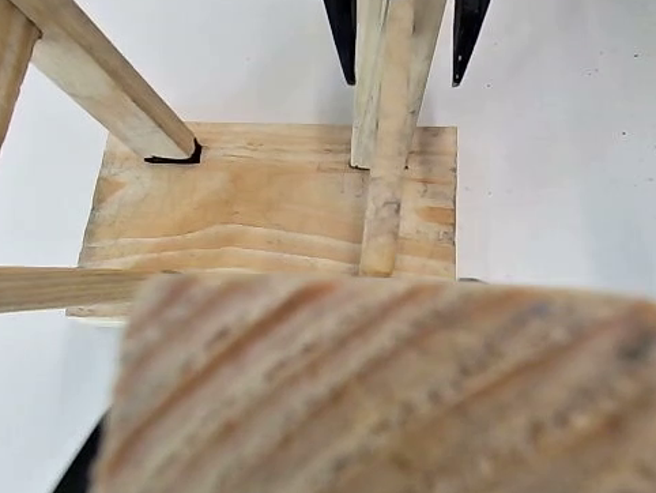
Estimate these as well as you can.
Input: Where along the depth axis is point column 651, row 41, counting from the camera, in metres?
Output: I'd estimate 0.28 m.
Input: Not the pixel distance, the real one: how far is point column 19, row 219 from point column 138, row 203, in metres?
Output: Close to 0.11 m.
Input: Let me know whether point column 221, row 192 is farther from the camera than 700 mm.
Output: No
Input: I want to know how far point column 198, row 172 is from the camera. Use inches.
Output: Around 11 in.
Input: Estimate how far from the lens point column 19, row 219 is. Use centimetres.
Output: 31 cm, roughly.
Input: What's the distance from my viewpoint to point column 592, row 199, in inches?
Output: That's 10 in.
